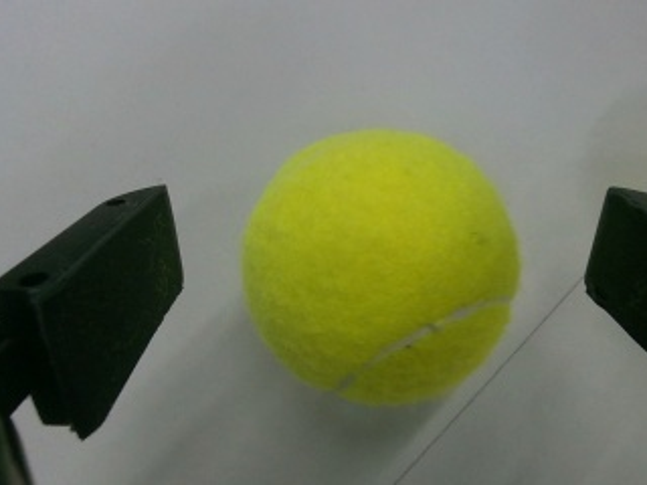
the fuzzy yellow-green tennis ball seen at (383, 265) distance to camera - 78 mm
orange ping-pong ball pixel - Not in view
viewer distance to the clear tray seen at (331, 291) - No clear tray in this image
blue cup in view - No
